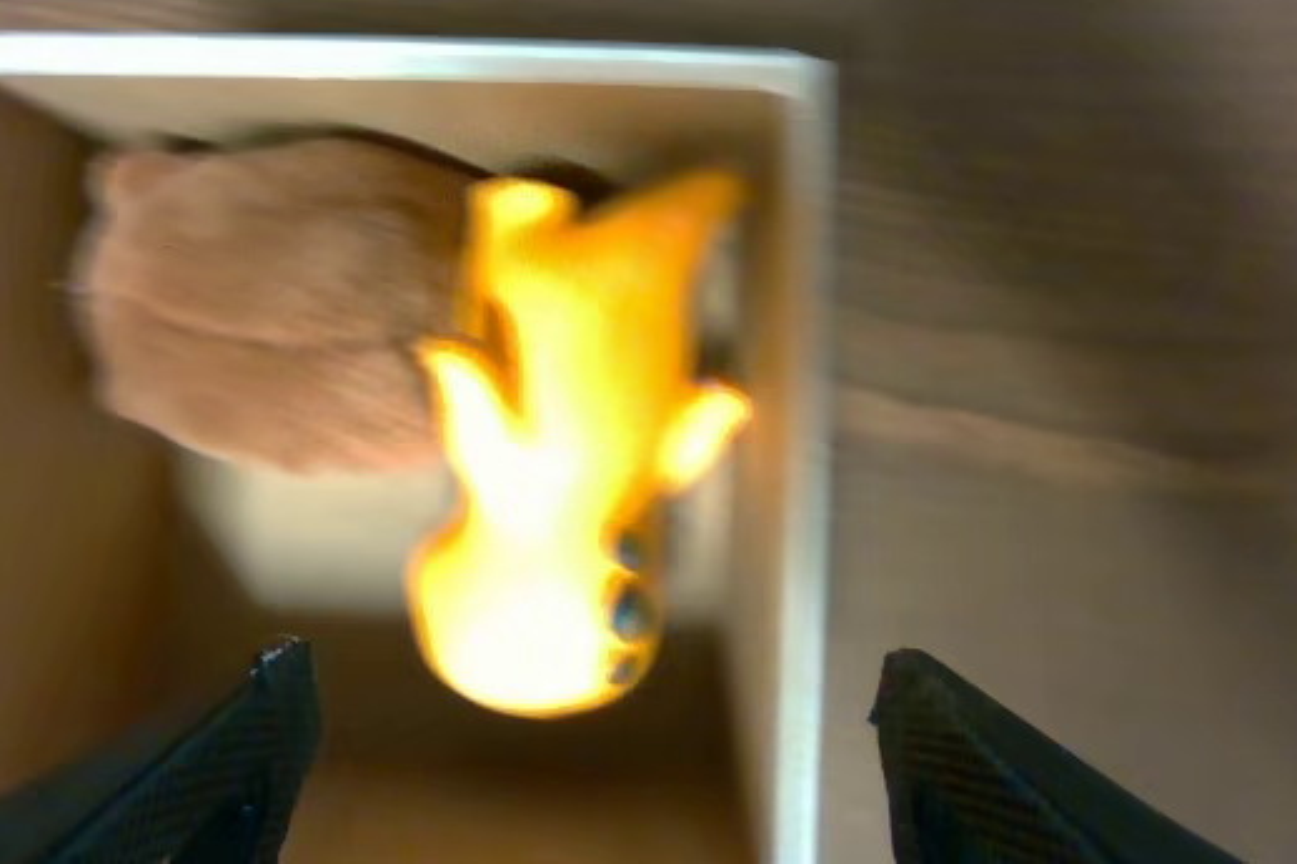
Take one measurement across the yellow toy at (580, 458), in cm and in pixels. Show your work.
Real size ≈ 12.6 cm
Edge pixels: (566, 712), (594, 212)
Size in pixels = √((594 - 566)² + (712 - 212)²) = 501 px
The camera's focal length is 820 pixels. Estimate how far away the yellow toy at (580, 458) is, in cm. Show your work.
Depth = focal length × real size / size in pixels = 820 × 12.6 / 501 = 20.6 cm
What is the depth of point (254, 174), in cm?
19.7
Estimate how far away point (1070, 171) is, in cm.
26.3
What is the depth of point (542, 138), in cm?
21.0
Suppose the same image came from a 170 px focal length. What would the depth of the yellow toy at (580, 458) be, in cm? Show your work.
Depth = focal length × real size / size in pixels = 170 × 12.6 / 501 = 4.3 cm
